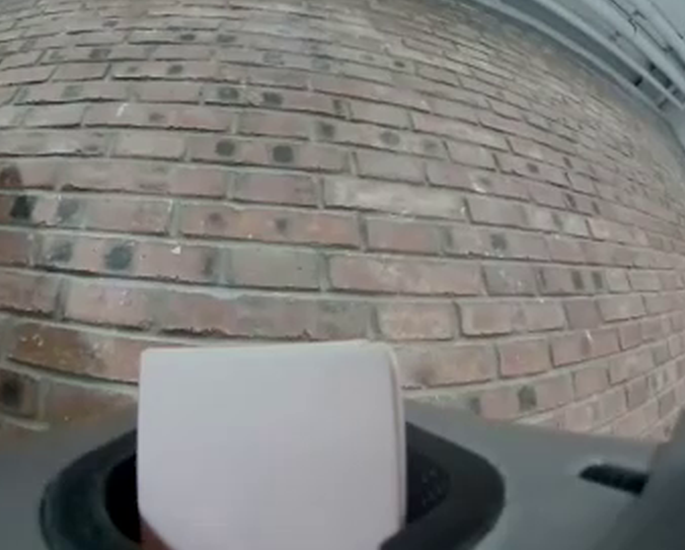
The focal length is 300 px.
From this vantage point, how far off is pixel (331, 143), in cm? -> 45.0 centimetres.
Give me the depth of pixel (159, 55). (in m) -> 0.404 metres.
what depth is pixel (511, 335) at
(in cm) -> 44.4 centimetres.
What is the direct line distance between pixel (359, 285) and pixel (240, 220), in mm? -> 170 millimetres.
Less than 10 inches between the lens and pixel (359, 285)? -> No.
